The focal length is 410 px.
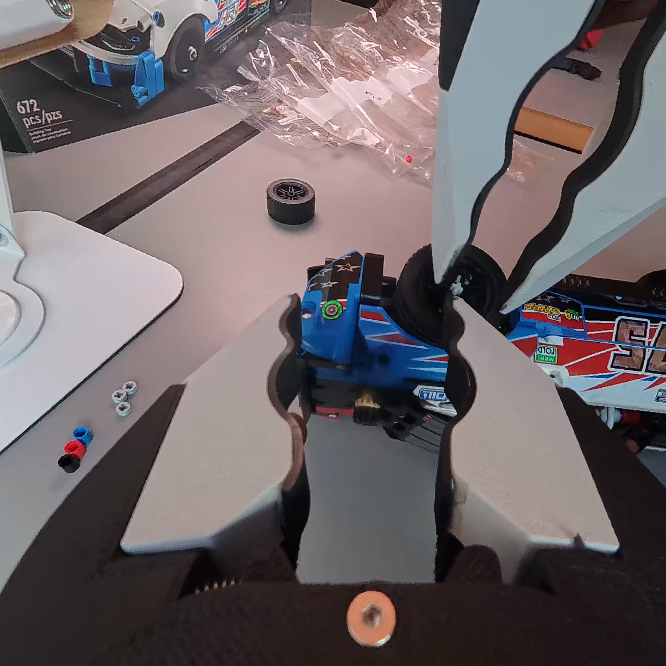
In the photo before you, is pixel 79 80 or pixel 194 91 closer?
pixel 79 80

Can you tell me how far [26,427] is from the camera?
0.244 metres

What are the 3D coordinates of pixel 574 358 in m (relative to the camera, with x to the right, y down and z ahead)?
(0.102, 0.011, 0.162)

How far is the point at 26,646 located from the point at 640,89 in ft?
0.502

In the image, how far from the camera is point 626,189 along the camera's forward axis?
0.103 meters

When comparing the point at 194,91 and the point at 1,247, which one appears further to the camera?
the point at 194,91

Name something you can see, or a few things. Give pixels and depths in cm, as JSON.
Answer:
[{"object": "loose black wheel", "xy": [291, 201], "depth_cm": 37.2}, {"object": "lego car", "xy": [626, 341], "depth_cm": 16.4}]

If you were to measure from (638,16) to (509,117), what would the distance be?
63 mm

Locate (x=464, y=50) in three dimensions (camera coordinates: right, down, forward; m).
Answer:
(0.034, -0.071, 0.102)

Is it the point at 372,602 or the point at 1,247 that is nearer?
the point at 372,602

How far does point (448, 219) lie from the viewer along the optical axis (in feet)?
0.424

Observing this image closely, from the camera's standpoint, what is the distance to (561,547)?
0.058m

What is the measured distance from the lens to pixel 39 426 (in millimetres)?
247

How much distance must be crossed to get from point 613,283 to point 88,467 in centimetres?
28.1

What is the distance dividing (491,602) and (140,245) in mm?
363

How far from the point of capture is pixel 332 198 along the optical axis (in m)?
0.420

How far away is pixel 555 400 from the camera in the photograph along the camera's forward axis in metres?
0.084

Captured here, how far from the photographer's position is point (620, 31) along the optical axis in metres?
0.891
